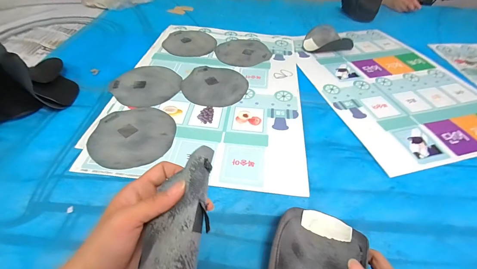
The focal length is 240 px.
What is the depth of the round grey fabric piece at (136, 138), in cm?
44.1
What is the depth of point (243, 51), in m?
0.671
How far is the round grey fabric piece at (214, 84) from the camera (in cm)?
55.9
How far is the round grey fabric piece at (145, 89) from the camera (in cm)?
54.8
